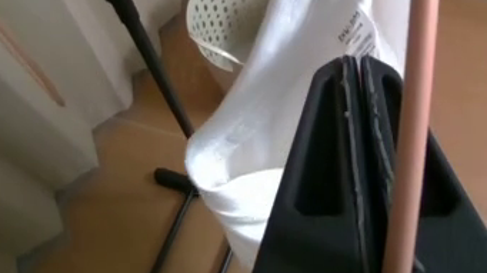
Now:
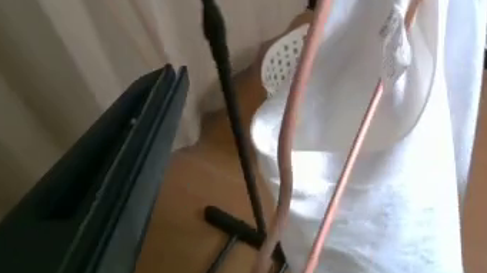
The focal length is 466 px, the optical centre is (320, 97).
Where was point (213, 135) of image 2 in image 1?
[149, 94]
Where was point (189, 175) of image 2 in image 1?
[131, 140]
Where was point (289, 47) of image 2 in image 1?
out of view
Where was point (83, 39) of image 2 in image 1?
out of view
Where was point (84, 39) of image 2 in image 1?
out of view
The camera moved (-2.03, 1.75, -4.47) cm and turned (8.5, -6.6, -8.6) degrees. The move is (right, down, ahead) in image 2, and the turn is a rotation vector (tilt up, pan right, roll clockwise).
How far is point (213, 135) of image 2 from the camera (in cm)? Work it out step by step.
In image 1: (149, 94)
Lens distortion: small
Without the rotation = (149, 94) rotated by (-8.5, 6.6, 8.6) degrees = (204, 141)
Parallax in x = 204 - 213 = -9 px, too small to triangulate
Estimated depth ≈ 157.5 cm
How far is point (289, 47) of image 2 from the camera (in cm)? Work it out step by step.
In image 1: out of view, so can't triangulate
Estimated depth ≈ 145.1 cm
